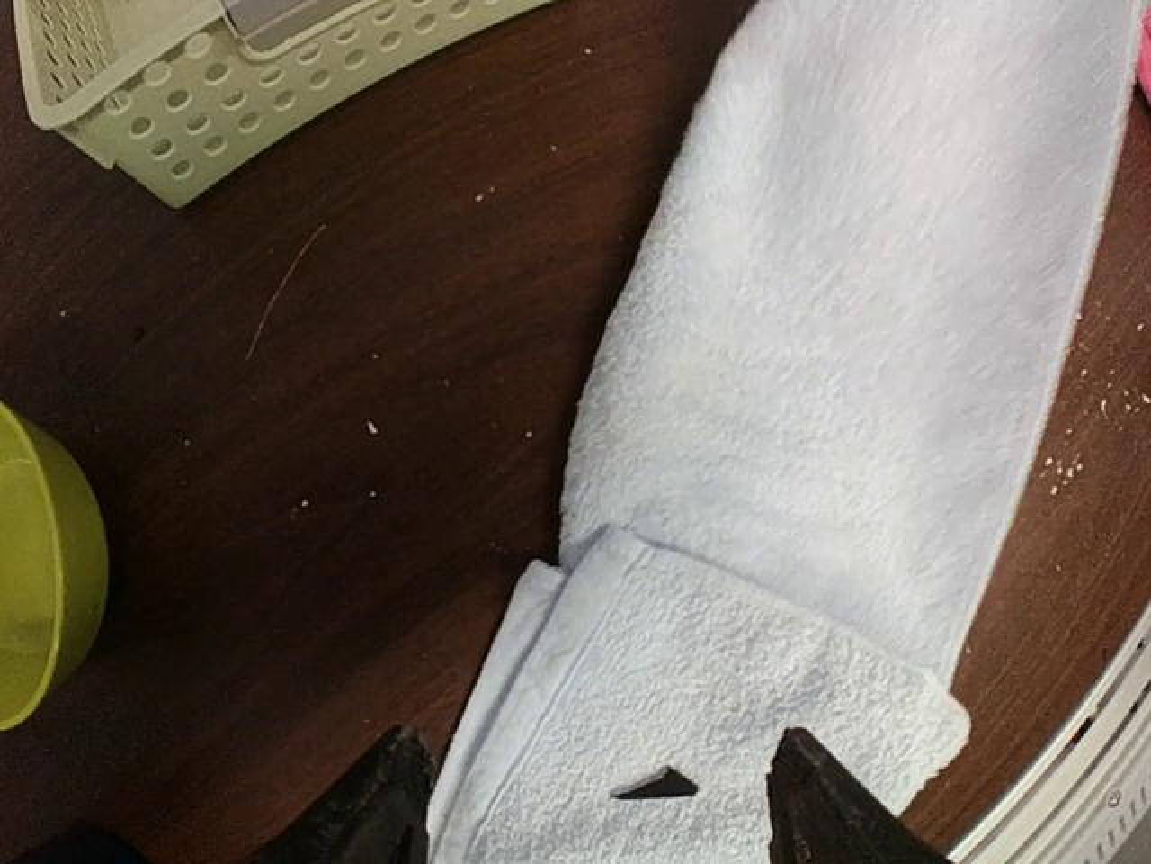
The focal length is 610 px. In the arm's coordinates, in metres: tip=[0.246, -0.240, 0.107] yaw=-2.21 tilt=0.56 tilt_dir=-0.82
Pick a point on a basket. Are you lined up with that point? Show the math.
Basket: at (153, 85)
Spot straight below the gripper: (566, 656)
Offset right in the picture ≈ -0.128 m
Offset up in the picture ≈ 0.162 m
Picture right, in the arm's axes = (cos(yaw), sin(yaw)) = (cos(-2.21), sin(-2.21)) = (-0.597, -0.803)
Picture up, in the arm's axes = (-sin(yaw), cos(yaw)) = (0.803, -0.597)
Move = offset right × picture right + offset up × picture up = -0.128 × (-0.597, -0.803) + 0.162 × (0.803, -0.597) = (0.207, 0.006) m
Goal = tip + move = (0.246, -0.240) + (0.207, 0.006) = (0.453, -0.234) m
Distance to move = √(0.207² + 0.006²) = 0.207 m
Lined up (within 0.02 m)? 0.207 ≥ 0.02, so no
